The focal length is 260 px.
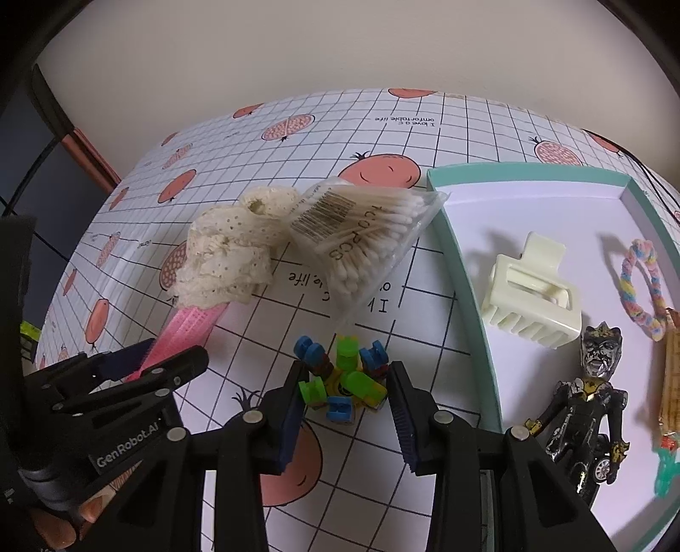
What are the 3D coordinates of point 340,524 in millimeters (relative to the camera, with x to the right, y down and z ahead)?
(-2, 116, 98)

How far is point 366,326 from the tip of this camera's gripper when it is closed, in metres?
0.03

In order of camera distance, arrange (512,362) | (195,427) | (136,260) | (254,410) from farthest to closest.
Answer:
1. (136,260)
2. (195,427)
3. (512,362)
4. (254,410)

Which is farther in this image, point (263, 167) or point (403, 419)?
point (263, 167)

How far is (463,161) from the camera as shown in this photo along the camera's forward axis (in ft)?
0.61

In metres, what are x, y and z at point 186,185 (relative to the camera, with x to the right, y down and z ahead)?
(-0.211, -0.151, 0.280)

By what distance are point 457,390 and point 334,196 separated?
0.415ft

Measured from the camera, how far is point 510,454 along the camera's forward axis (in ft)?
0.18

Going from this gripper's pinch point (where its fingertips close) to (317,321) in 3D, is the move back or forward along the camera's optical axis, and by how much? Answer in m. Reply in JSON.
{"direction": "forward", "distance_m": 0.022}

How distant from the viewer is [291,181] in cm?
21.8

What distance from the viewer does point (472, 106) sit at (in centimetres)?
22.8

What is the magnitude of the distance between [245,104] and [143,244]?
34.6 centimetres

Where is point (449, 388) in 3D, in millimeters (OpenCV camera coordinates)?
(53, 45, 119)

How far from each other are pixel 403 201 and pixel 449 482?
127 mm

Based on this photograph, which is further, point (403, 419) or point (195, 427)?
point (195, 427)

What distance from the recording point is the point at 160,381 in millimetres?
99

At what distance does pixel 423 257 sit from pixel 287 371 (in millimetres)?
105

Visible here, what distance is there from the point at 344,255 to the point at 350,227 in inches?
0.64

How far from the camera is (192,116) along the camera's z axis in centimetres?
43.9

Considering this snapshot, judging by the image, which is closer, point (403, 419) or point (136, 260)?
point (403, 419)

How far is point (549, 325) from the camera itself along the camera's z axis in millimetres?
90

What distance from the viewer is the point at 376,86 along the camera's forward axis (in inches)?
11.55

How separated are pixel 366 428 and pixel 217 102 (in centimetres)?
63.5

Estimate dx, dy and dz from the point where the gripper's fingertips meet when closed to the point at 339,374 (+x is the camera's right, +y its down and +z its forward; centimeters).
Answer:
(-0.3, -0.4, -1.9)

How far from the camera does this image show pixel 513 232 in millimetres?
143

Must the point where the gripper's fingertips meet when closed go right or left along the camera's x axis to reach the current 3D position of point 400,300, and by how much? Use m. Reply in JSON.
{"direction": "right", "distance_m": 0.031}

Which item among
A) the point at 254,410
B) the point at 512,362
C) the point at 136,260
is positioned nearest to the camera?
the point at 254,410
